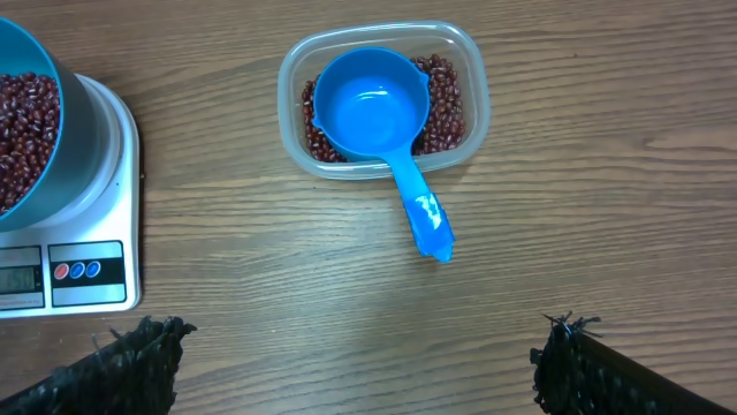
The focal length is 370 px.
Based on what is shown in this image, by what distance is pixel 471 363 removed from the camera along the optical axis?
1.076ft

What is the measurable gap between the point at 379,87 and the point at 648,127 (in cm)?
25.9

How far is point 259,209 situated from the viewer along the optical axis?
351mm

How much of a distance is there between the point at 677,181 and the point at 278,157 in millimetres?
374

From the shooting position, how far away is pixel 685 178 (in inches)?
13.50

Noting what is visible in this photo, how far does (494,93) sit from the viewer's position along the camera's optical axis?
1.177 ft

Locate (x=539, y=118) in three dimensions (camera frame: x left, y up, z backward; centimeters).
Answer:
(-16.6, 8.3, -35.4)

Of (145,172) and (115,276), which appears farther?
(145,172)

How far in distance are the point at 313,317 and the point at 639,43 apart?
40.9 centimetres

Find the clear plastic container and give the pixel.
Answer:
(478, 104)

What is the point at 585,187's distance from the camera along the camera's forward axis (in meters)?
0.345

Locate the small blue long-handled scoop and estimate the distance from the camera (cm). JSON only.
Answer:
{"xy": [374, 110], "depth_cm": 32.6}

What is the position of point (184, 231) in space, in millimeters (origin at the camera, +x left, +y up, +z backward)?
(170, -24, -350)

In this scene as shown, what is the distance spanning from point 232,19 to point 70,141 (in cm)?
19.7

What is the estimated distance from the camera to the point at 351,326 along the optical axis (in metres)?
0.335

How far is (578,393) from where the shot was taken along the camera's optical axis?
0.268ft

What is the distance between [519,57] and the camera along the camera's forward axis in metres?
0.363

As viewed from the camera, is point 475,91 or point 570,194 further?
point 570,194

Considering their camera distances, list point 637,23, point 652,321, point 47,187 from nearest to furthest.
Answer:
point 47,187 < point 652,321 < point 637,23
